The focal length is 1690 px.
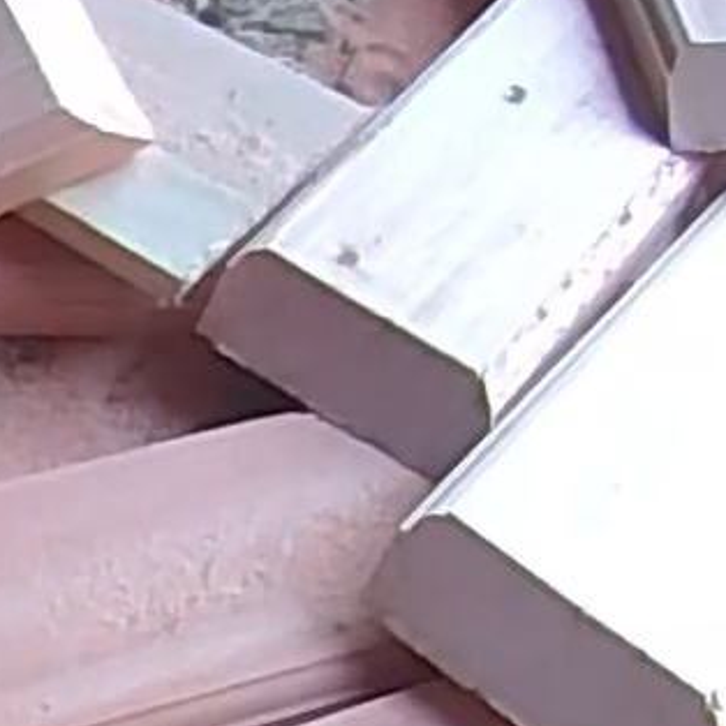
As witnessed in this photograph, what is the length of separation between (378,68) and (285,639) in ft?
1.010

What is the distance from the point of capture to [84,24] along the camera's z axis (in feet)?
2.117

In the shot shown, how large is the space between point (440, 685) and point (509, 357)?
0.113 meters

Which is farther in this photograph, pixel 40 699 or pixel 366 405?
pixel 366 405

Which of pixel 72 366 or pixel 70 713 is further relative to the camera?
pixel 72 366

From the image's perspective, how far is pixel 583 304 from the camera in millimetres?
582

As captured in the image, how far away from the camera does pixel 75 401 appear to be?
0.618 m

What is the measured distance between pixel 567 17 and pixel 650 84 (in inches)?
2.11

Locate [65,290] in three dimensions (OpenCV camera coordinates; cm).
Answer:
(-11.0, -2.7, 62.0)

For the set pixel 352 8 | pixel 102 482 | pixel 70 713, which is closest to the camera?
pixel 70 713

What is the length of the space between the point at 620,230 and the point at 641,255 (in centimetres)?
1.2

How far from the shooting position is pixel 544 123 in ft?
2.068

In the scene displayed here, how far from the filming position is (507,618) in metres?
0.498

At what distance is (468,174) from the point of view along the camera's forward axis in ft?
2.000

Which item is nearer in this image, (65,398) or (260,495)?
(260,495)

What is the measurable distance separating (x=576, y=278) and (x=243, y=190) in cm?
12.2

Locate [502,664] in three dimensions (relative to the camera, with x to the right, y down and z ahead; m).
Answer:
(0.040, 0.087, 0.497)

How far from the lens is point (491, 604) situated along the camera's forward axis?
1.639 feet

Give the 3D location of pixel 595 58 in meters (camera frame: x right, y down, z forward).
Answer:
(0.090, -0.117, 0.648)

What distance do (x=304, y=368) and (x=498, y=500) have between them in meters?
0.097

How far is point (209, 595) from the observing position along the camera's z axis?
53.1 centimetres

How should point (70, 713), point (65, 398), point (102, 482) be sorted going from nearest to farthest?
point (70, 713) < point (102, 482) < point (65, 398)

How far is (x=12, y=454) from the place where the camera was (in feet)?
1.964
